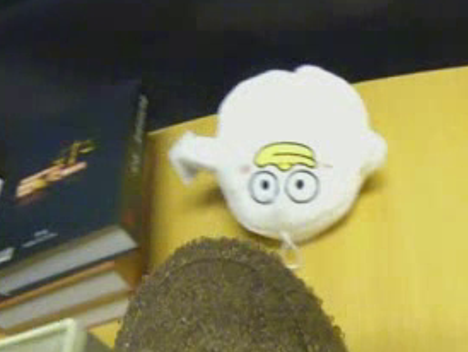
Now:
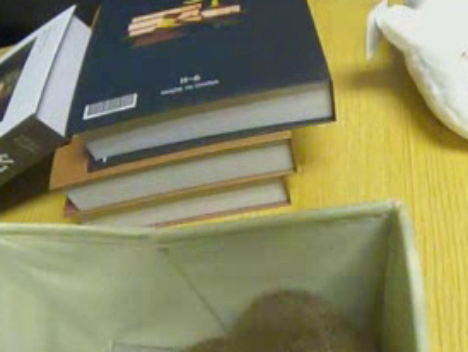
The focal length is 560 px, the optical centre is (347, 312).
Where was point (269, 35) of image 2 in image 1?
[93, 188]
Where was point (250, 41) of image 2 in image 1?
[81, 195]
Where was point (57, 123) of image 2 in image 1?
out of view
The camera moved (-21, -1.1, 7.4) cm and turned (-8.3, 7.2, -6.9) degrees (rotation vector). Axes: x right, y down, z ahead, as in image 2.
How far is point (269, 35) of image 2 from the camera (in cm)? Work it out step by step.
Same point in image 1: (93, 188)
Lens distortion: too large to triangulate
Estimated depth ≈ 32.7 cm
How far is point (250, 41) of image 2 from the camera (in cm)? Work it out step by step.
Same point in image 1: (81, 195)
Lens distortion: too large to triangulate
Estimated depth ≈ 32.5 cm
